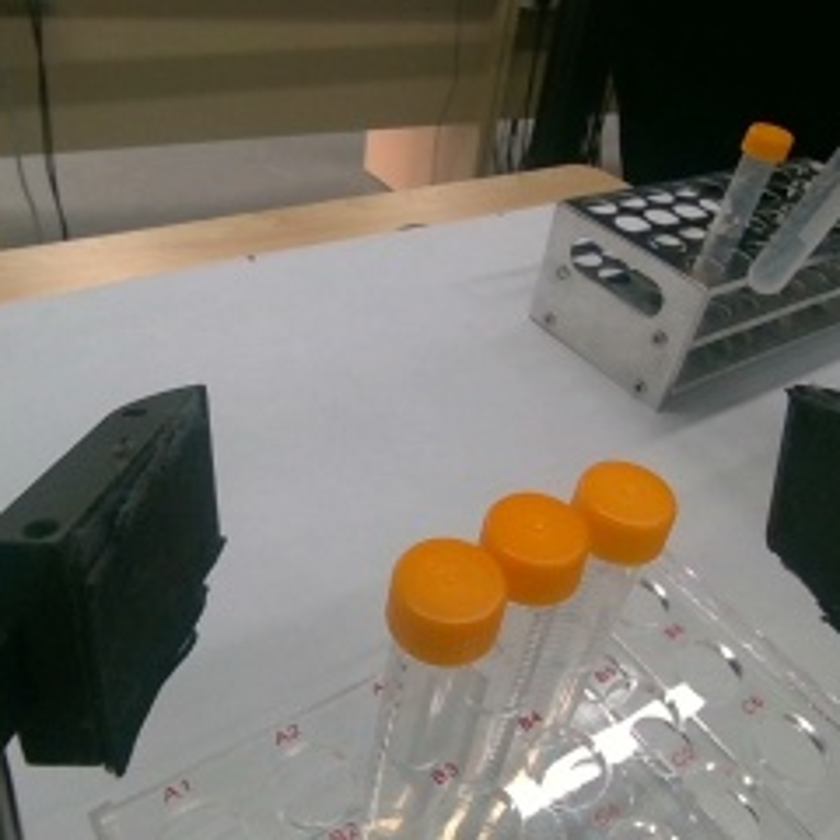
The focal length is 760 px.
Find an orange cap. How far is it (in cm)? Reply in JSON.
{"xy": [446, 603], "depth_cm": 12.9}
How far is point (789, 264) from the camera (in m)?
0.292
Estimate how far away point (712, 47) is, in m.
1.293
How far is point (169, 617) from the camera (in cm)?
8.3
